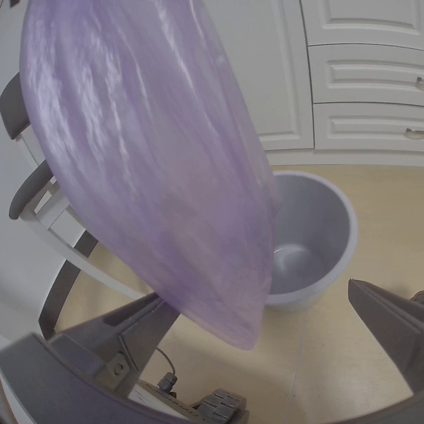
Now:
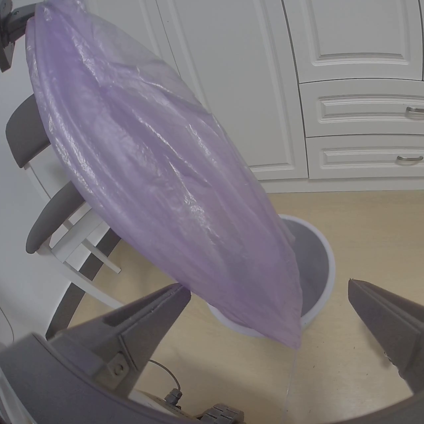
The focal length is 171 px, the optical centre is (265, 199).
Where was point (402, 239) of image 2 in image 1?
[412, 213]
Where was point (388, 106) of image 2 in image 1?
[399, 74]
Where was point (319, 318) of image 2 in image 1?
[328, 292]
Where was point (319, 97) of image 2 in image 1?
[328, 60]
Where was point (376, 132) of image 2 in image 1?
[386, 101]
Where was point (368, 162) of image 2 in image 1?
[377, 133]
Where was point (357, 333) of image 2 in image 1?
hidden
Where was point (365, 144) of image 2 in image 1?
[375, 113]
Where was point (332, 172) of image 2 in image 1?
[339, 142]
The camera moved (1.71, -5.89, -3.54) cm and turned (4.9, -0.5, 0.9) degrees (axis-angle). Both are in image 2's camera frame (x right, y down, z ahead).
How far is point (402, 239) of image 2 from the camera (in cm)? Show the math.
Match in image 1: (412, 213)
Lens distortion: too large to triangulate
Estimated depth ≈ 46.9 cm
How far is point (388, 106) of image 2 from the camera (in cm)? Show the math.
Match in image 1: (399, 74)
Lens distortion: too large to triangulate
Estimated depth ≈ 42.5 cm
